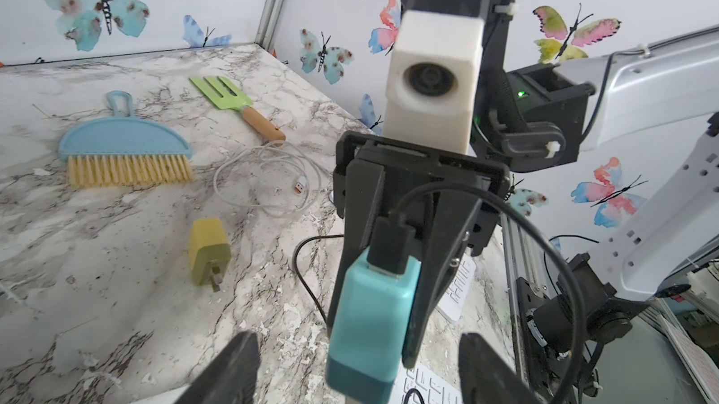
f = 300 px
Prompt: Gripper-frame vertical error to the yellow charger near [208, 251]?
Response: down: 9.8 cm

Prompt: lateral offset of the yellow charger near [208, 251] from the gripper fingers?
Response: left: 13.6 cm

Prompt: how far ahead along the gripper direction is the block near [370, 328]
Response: approximately 0.6 cm

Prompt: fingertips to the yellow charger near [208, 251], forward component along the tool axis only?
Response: approximately 15.5 cm

